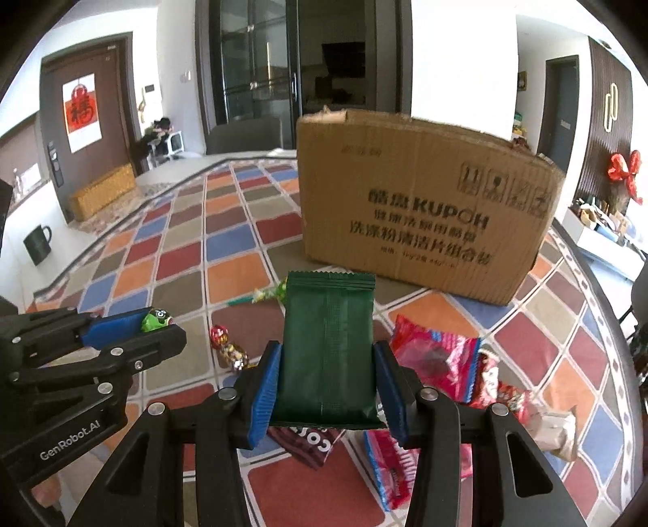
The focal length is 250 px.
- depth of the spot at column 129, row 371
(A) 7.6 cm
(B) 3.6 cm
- A
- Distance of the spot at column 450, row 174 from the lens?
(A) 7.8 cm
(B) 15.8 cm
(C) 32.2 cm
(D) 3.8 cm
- B
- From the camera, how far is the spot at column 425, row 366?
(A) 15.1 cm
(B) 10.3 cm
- A
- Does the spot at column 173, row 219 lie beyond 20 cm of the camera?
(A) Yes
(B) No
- A
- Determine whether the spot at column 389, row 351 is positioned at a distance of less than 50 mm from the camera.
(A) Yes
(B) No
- B
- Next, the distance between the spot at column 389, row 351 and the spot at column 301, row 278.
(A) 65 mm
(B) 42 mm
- A
